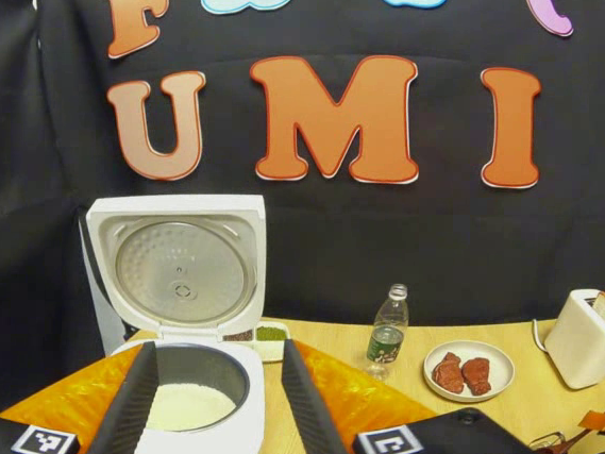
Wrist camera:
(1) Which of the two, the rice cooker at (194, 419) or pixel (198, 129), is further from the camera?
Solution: pixel (198, 129)
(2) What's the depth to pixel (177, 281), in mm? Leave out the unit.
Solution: 450
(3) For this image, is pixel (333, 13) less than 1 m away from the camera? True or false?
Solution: True.
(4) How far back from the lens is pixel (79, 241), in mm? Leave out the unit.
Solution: 952
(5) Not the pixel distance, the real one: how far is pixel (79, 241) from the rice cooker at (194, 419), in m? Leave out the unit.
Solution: 0.844
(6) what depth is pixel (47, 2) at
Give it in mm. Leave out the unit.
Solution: 650
